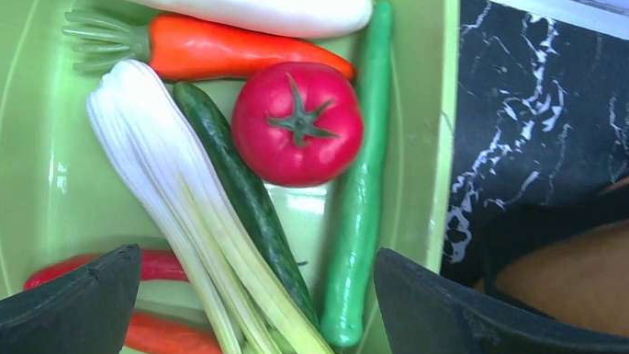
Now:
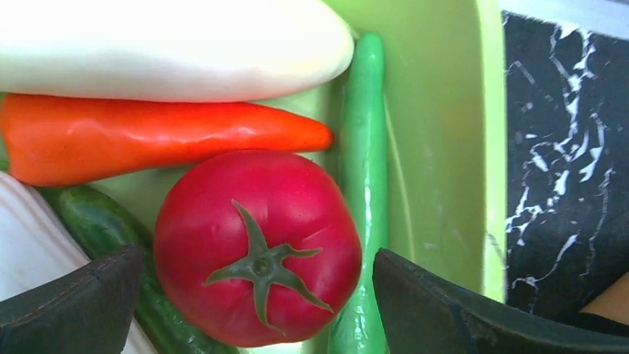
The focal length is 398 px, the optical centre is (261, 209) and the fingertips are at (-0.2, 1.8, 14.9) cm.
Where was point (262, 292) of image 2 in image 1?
[298, 138]
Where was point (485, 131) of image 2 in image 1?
[444, 63]
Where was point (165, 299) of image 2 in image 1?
[233, 155]
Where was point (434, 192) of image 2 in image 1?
[418, 100]
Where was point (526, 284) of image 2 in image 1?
[495, 205]
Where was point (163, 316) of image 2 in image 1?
[230, 170]
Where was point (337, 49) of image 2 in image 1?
[360, 5]
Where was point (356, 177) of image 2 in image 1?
[367, 93]
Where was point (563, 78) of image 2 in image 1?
[531, 51]
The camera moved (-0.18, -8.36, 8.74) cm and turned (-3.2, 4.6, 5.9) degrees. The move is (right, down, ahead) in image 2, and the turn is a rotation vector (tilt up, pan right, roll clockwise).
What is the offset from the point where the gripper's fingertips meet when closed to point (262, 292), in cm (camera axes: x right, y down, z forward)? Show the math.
In image 1: (298, 138)
Lens distortion: small
Without the rotation = (298, 138) rotated by (3.2, -4.6, -5.9) degrees = (258, 113)
Shift in y = 113 - 292 = -179 px
Pixels from centre = 113 - 209 = -96 px
Depth = (focal length * move down - pixels from centre * move ahead) / shift = (398 * (-8.36) - (-96) * 8.74) / (-179) = (-3327.28 - (-839.04)) / (-179) = -2488.24 / (-179) = 13.9 cm
Right of the camera = (x - centre x) * depth / focal length = (262 - 261) * 13.9 / 398 = 0.0 cm
Down from the camera = (y - centre y) * depth / focal length = (292 - 209) * 13.9 / 398 = 2.9 cm
Offset = (right, down, depth) - fingertips = (0.0, 2.9, 13.9) - (-0.2, 1.8, 14.9) = (0.2, 1.1, -1.0) cm
Between the fingers? yes
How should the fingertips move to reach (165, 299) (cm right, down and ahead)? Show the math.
In image 1: (233, 155)
Lens distortion: small
Without the rotation = (233, 155) rotated by (3.2, -4.6, -5.9) degrees = (194, 136)
Shift in y = 136 - 299 = -163 px
Pixels from centre = 136 - 209 = -73 px
Depth = (focal length * move down - pixels from centre * move ahead) / shift = (398 * (-8.36) - (-73) * 8.74) / (-163) = (-3327.28 - (-638.02)) / (-163) = -2689.26 / (-163) = 16.5 cm
Right of the camera = (x - centre x) * depth / focal length = (165 - 261) * 16.5 / 398 = -4.0 cm
Down from the camera = (y - centre y) * depth / focal length = (299 - 209) * 16.5 / 398 = 3.7 cm
Offset = (right, down, depth) - fingertips = (-4.0, 3.7, 16.5) - (-0.2, 1.8, 14.9) = (-3.8, 1.9, 1.6) cm
Between the fingers? no
